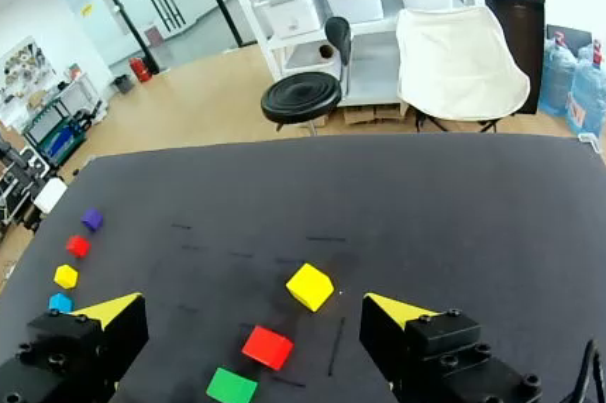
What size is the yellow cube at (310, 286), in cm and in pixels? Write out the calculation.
Actual span ≈ 4.0 cm
Opposite edges: (294, 272), (326, 299)
Span in the image = √((326 - 294)² + (299 - 272)²) = 42 px
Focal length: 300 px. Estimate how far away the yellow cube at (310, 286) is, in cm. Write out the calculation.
Depth = focal length × actual span / span in the image = 300 × 4.0 / 42 = 28.6 cm
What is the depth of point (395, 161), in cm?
36.1
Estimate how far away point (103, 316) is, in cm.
7.8
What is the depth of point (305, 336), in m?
0.259
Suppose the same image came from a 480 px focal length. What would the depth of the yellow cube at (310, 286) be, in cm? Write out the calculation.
Depth = focal length × actual span / span in the image = 480 × 4.0 / 42 = 45.7 cm
